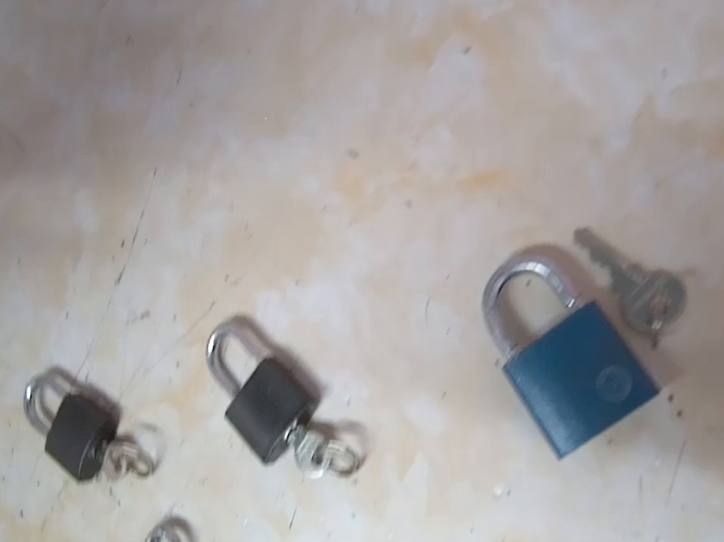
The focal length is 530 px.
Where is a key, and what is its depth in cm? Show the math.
Position in the image: (648, 290)
Edge pixels: (577, 230), (673, 320)
Apparent size = sqrt((673 - 577)^2 + (320 - 230)^2) = 132 px
Physical size: about 4.2 cm
Depth = focal length * physical size / apparent size = 530 * 4.2 / 132 = 16.9 cm
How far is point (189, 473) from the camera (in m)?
0.241
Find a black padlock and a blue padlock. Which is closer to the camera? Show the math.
Black padlock: pixel (270, 408), depth: about 21.1 cm
Blue padlock: pixel (575, 371), depth: about 16.9 cm
Depths: 16.9 < 21.1
Closer: blue padlock
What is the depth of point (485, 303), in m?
0.194
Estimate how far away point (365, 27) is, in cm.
22.1
